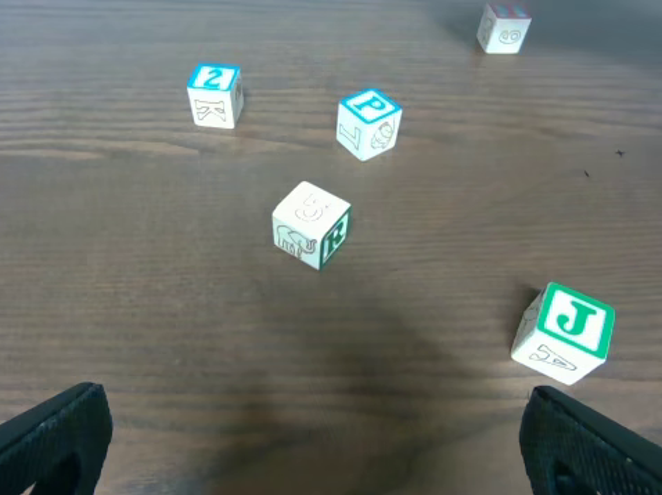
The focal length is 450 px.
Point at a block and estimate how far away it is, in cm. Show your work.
Position in the image: (565, 329)
Endpoints: (548, 374), (583, 295)
Span in pixels = √((583 − 548)² + (374 − 295)²) = 86 px
True span ≈ 4.0 cm
Depth = focal length × true span / span in pixels = 450 × 4.0 / 86 = 20.9 cm
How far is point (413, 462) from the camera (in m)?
0.19
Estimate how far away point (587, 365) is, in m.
0.19
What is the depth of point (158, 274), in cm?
24.1
